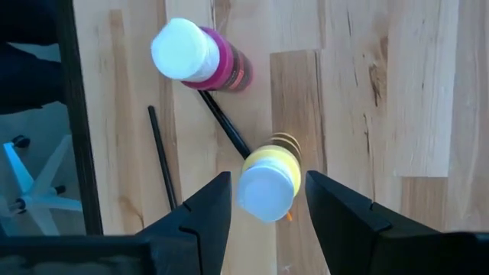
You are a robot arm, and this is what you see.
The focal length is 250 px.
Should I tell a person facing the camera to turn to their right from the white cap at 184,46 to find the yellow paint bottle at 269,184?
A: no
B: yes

A

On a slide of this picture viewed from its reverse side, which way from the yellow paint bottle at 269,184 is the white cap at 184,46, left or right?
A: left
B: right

B

